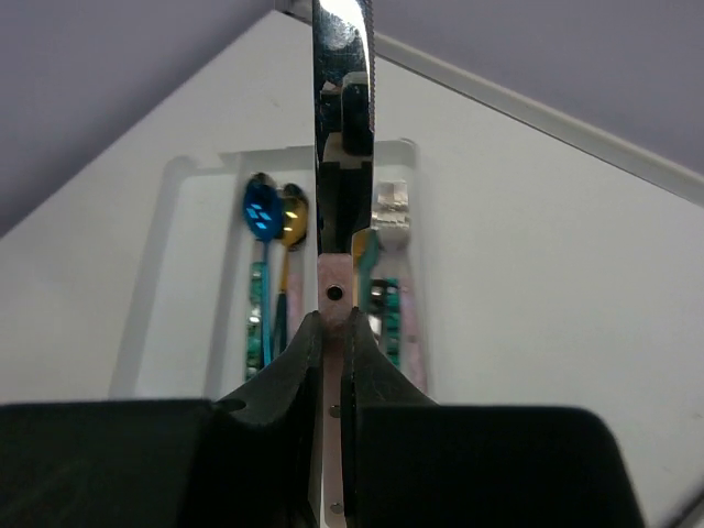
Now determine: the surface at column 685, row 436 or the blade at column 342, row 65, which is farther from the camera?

the surface at column 685, row 436

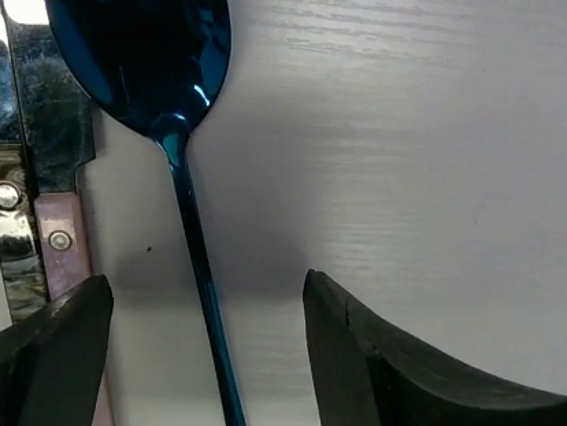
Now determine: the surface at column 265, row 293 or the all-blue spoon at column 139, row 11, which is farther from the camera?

the surface at column 265, row 293

